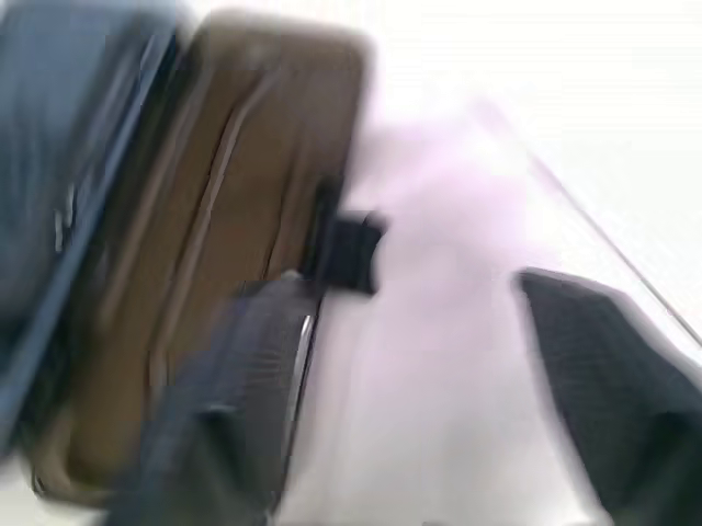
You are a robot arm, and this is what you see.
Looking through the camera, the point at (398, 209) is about 17.7 cm away.
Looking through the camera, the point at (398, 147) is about 19.0 cm away.
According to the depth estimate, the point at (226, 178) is 15.3 cm from the camera.
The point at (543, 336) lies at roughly 8.6 cm from the camera.
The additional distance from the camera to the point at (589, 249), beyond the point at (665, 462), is 11.8 cm.
